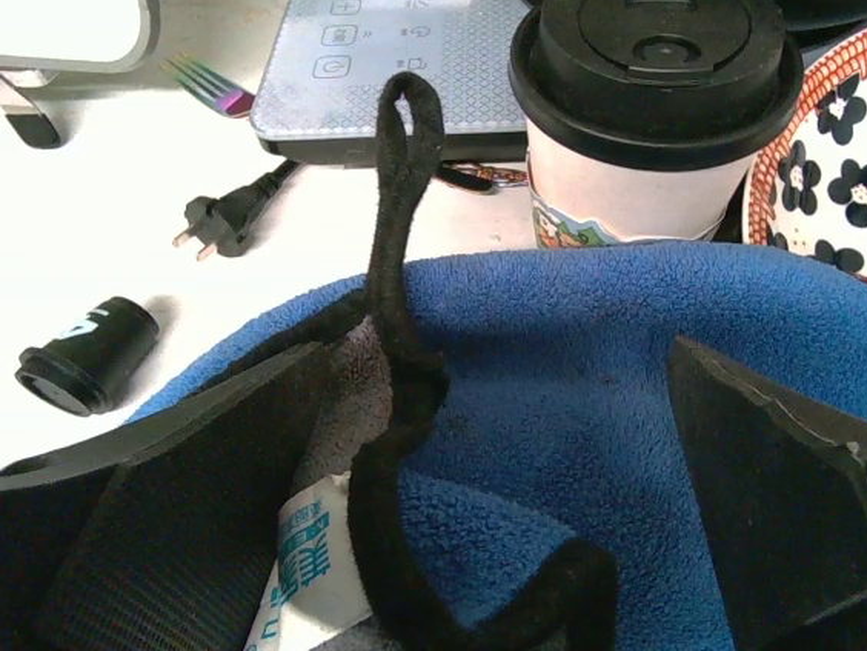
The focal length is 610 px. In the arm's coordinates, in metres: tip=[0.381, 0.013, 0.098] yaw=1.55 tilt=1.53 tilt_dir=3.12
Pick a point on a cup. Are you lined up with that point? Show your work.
Cup: at (657, 62)
Going straight down, the gripper lands at: (476, 378)
Error right in the image: about 0.051 m
Error up in the image: about 0.069 m
Image right, in the arm's axes = (cos(yaw), sin(yaw)) = (cos(1.55), sin(1.55)) = (0.021, 1.000)
Image up, in the arm's axes = (-sin(yaw), cos(yaw)) = (-1.000, 0.021)
Move = error right * image right + error up * image up = 0.051 * (0.021, 1.000) + 0.069 * (-1.000, 0.021) = (-0.068, 0.052) m
New position = tip + move = (0.381, 0.013) + (-0.068, 0.052) = (0.313, 0.065) m
Distance to move = sqrt((-0.068)^2 + 0.052^2) = 0.086 m
Lined up (within 0.02 m)? 0.086 >= 0.02, so no
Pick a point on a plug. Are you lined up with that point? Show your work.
Plug: at (220, 223)
Going straight down, the gripper lands at: (476, 378)
Error right in the image: about -0.120 m
Error up in the image: about 0.109 m
Image right, in the arm's axes = (cos(yaw), sin(yaw)) = (cos(1.55), sin(1.55)) = (0.021, 1.000)
Image up, in the arm's axes = (-sin(yaw), cos(yaw)) = (-1.000, 0.021)
Move = error right * image right + error up * image up = -0.120 * (0.021, 1.000) + 0.109 * (-1.000, 0.021) = (-0.112, -0.118) m
New position = tip + move = (0.381, 0.013) + (-0.112, -0.118) = (0.269, -0.105) m
Distance to move = sqrt((-0.112)^2 + (-0.118)^2) = 0.163 m
Lined up (within 0.02 m)? 0.163 >= 0.02, so no
